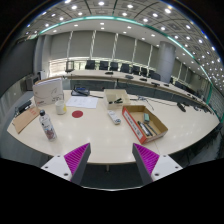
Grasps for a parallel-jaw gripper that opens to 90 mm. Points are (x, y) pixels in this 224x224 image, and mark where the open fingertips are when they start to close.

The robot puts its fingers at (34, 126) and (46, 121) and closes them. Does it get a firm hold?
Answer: No

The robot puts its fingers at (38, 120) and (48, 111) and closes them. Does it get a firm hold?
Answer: Yes

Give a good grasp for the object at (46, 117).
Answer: [[38, 119], [49, 112]]

